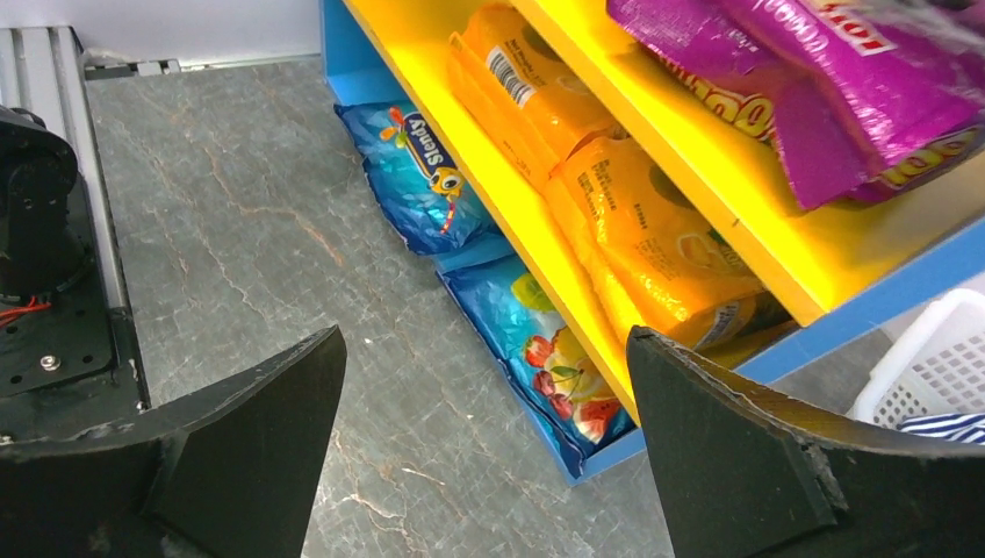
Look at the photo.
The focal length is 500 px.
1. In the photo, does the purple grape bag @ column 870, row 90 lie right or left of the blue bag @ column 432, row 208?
right
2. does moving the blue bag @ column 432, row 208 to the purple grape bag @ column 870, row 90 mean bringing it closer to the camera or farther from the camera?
closer
